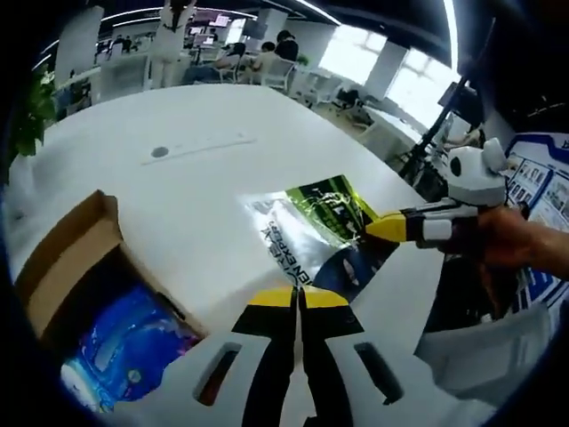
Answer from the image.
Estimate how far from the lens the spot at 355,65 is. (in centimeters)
I'd estimate 406.9 cm.
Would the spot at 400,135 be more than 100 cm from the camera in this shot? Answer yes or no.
yes
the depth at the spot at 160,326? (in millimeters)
Depth: 110 mm.
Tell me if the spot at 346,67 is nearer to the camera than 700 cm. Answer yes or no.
yes
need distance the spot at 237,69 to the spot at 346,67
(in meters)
That's roughly 3.594 m.
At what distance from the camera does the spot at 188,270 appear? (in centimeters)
Somewhere near 20.1 cm.
